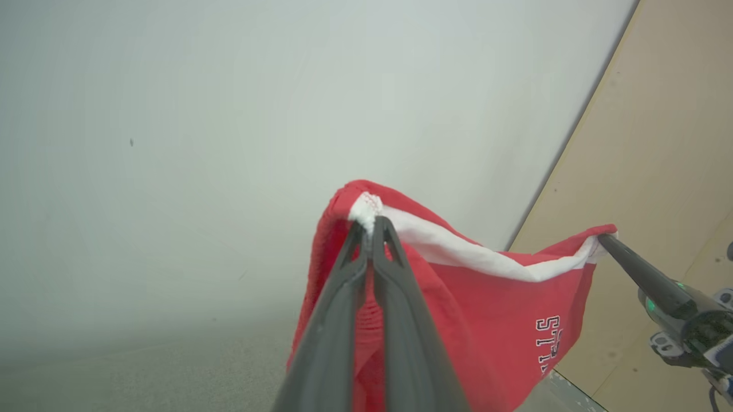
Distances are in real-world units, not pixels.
The vector from the spot at pixel (245, 46) to the spot at pixel (529, 292) has a length of 48.7 centimeters.
The spot at pixel (529, 292) sits 21.9 centimeters from the camera.
The distance from the spot at pixel (275, 47) to the spot at pixel (75, 234) is 40.1 centimeters.
The scene depth at the spot at pixel (275, 47) is 43.3 centimeters.
The estimated depth of the spot at pixel (245, 46) from the camera is 41.0 centimeters.
The spot at pixel (620, 163) appears at a camera distance of 76.5 centimeters.
